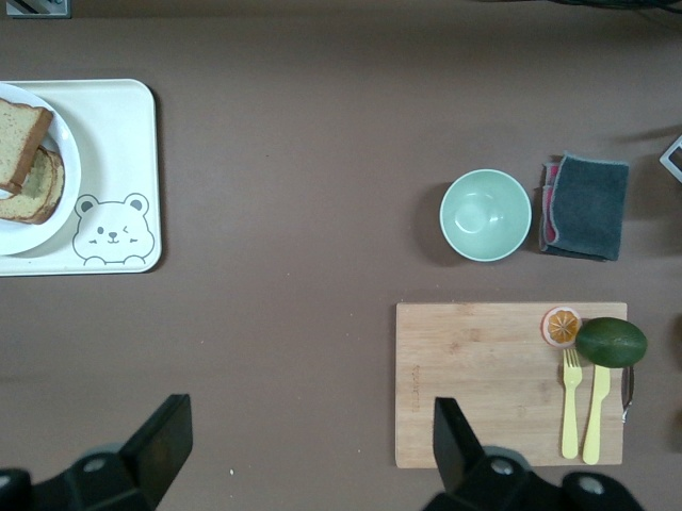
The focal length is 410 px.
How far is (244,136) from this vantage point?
57.8cm

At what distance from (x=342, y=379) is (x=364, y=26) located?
502mm

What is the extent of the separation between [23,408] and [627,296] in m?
0.887

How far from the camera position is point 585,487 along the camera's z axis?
3.73 inches

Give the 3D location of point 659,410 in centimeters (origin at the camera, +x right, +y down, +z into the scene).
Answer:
(46.4, 22.5, 60.1)

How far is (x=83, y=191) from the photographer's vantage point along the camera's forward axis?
577 millimetres

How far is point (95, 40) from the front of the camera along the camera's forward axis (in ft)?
1.868

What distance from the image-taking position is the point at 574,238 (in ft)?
1.823

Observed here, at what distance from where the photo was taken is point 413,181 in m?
0.583

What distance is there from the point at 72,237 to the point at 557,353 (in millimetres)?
707

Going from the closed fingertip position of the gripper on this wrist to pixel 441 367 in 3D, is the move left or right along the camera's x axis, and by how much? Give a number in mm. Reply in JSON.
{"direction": "right", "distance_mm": 149}

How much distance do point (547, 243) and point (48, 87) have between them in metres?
0.721

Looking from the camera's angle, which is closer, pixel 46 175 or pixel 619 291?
pixel 46 175

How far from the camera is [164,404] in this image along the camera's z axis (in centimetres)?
14.0

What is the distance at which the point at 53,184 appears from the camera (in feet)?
1.783

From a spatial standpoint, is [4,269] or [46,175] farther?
[4,269]

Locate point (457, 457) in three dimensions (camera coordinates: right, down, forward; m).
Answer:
(0.032, 0.057, 0.116)

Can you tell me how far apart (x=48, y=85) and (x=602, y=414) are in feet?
2.994

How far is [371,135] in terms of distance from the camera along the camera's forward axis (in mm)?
580

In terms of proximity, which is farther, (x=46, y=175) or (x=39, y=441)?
(x=39, y=441)

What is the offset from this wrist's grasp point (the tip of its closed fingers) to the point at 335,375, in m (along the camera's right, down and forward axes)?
(-0.002, 0.110, 0.430)

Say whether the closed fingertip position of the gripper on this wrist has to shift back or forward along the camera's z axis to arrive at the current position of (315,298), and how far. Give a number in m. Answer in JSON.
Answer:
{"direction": "forward", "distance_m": 0.425}

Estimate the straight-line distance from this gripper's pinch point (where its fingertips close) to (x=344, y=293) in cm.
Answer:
42.6

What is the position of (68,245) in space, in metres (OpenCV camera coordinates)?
(-0.390, -0.017, 0.579)

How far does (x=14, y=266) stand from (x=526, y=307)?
0.728 metres
